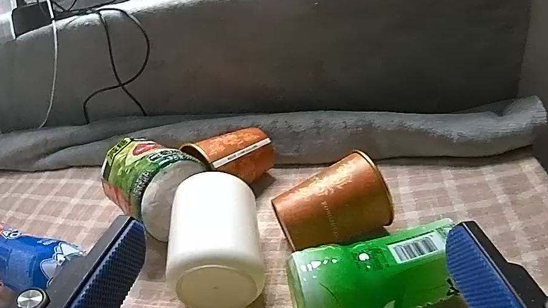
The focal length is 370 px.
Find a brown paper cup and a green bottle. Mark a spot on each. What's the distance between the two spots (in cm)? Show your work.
Brown paper cup: pixel (346, 200), depth ≈ 27.4 cm
Green bottle: pixel (346, 290), depth ≈ 19.3 cm
Offset across the image ≈ 3.6 cm
Depth offset = 27.4 - 19.3 = 8.1 cm
Distance = sqrt(offset across the image^2 + depth offset^2) = sqrt(3.6^2 + 8.1^2) = 8.9 cm
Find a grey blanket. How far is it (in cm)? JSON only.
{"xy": [306, 137], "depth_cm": 40.1}
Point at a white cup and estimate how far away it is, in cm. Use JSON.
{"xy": [215, 263], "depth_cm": 21.8}
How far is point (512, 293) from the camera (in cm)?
6.9
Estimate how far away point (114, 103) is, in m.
0.456
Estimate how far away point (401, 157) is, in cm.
39.7
